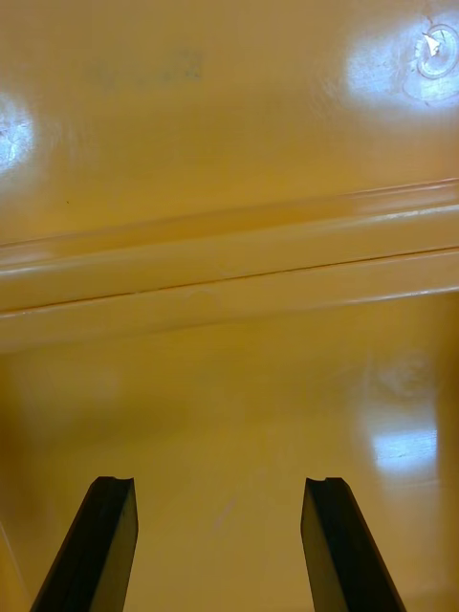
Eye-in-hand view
<question>For this photo, is point (x=45, y=246) or point (x=433, y=480) closer to the camera?</question>
<answer>point (x=45, y=246)</answer>
<question>So how far away from us is point (x=284, y=206) in this picture? Answer in cm. Number only.</question>
<answer>18.2</answer>
<question>In this picture, how far from the camera is point (x=149, y=448)? Answer in cm. Number only.</question>
<answer>21.6</answer>
<question>Compute the depth of point (x=414, y=558) in camera coordinates. Answer in cm. Number only.</question>
<answer>24.2</answer>
